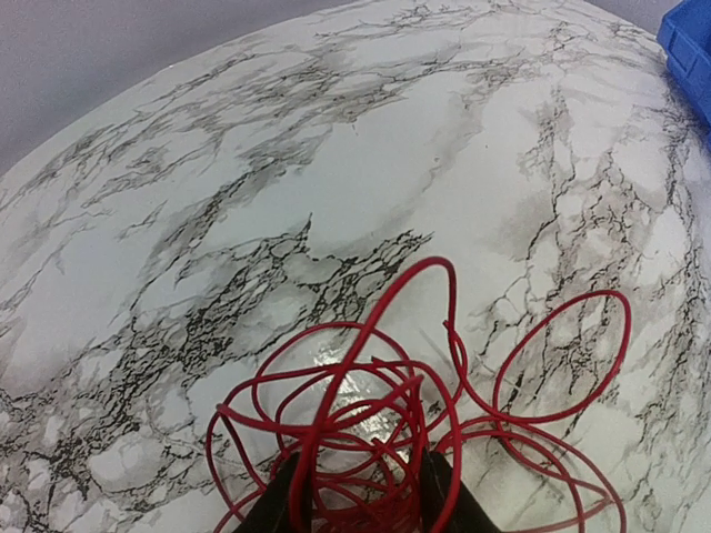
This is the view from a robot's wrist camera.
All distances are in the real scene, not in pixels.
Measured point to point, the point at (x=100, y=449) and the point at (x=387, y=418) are 12.2cm apart.
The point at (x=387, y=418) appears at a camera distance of 12.6cm.
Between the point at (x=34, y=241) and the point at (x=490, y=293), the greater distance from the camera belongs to the point at (x=34, y=241).
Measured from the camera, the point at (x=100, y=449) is 12.0cm away.
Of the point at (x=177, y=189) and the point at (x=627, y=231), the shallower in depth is the point at (x=627, y=231).
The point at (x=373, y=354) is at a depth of 14.0cm.
